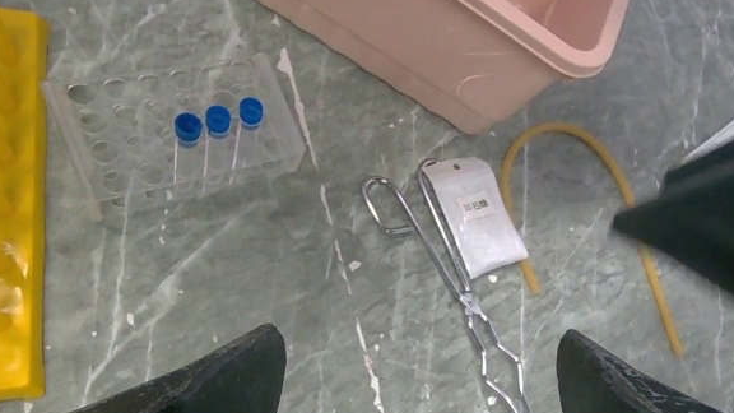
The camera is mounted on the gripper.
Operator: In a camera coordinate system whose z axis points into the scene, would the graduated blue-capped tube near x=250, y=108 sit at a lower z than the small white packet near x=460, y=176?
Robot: yes
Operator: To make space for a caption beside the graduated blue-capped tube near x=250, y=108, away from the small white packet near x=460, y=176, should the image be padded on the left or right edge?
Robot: left
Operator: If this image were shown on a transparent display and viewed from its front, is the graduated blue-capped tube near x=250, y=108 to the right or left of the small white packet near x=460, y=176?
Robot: left
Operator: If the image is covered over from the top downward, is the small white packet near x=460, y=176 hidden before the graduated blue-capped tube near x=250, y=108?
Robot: no
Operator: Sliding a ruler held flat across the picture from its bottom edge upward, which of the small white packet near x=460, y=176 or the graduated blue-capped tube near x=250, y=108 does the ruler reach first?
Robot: the small white packet
